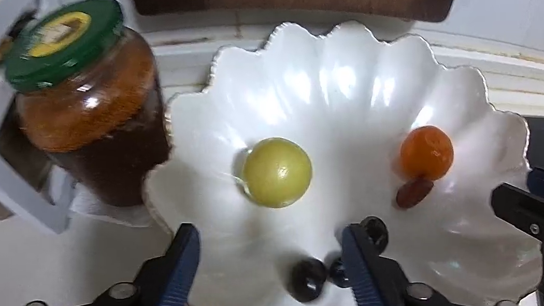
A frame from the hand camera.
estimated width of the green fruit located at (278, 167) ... 4.4 centimetres
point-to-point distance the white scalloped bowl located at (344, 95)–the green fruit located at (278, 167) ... 12.2 centimetres
